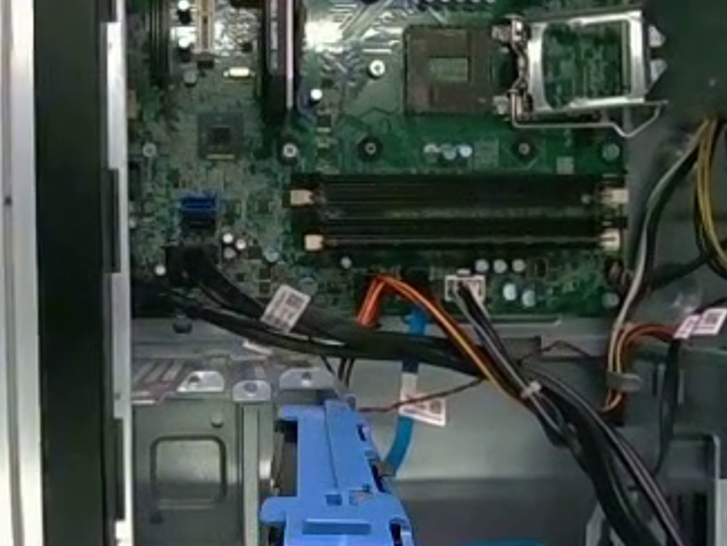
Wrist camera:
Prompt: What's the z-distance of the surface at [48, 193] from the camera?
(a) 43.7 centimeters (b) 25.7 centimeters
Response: (b) 25.7 centimeters

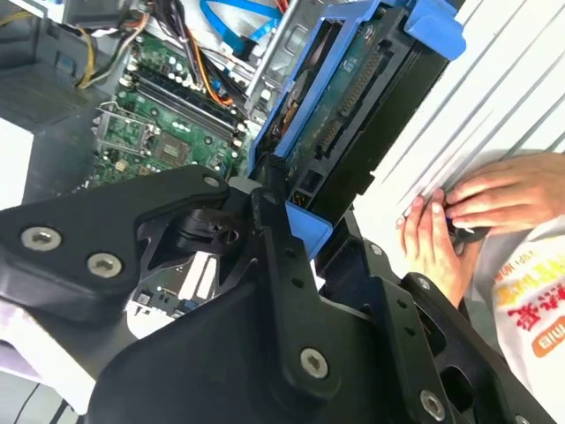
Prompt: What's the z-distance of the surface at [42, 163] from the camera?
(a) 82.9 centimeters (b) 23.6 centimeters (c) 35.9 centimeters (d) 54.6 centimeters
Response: (c) 35.9 centimeters

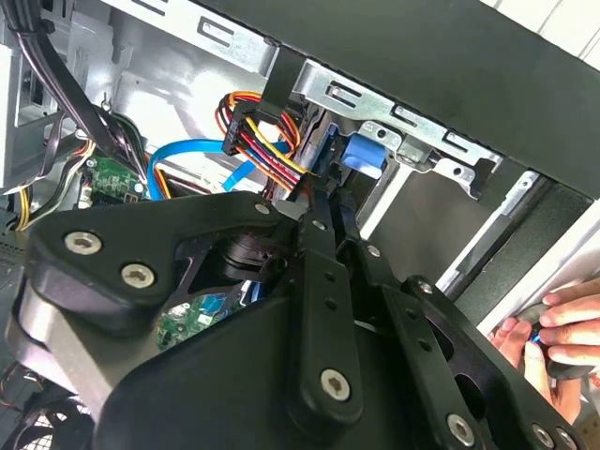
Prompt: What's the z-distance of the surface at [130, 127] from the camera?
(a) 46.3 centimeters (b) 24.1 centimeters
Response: (b) 24.1 centimeters

